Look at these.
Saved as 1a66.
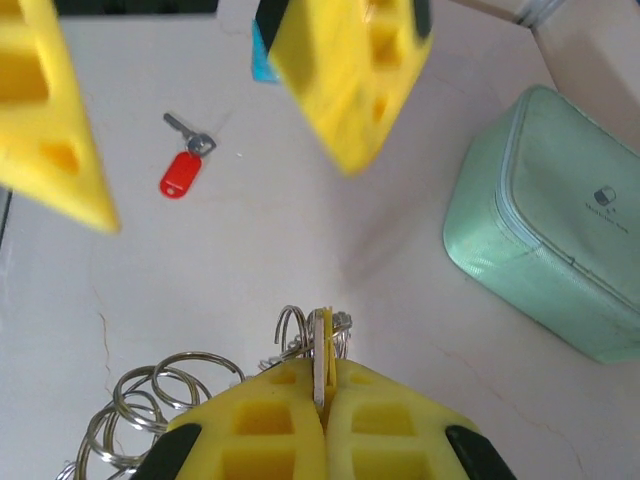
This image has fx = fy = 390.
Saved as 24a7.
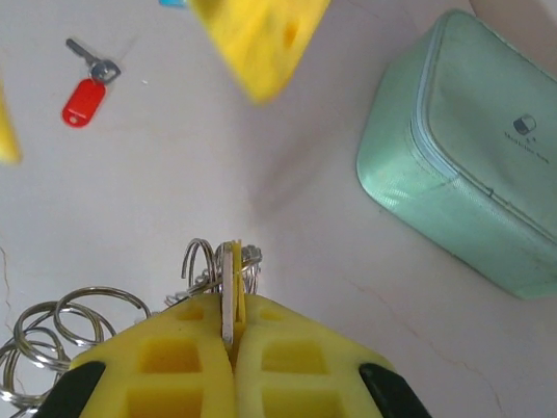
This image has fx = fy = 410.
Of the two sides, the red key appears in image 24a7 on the left.
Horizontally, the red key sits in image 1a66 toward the left.
